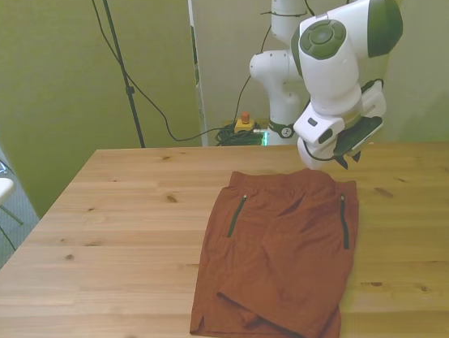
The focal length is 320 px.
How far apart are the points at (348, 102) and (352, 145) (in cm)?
16.9
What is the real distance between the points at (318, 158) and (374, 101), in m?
0.15
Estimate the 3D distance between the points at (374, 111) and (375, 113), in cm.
0.8
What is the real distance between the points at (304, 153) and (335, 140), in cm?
6.6
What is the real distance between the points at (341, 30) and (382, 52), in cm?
12.1
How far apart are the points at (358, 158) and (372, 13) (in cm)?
31.2
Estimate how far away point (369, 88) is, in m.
0.60
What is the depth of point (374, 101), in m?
0.61
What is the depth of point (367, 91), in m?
0.60
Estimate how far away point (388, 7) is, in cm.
50.3
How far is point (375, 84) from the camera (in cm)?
60.5
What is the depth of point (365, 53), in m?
0.54
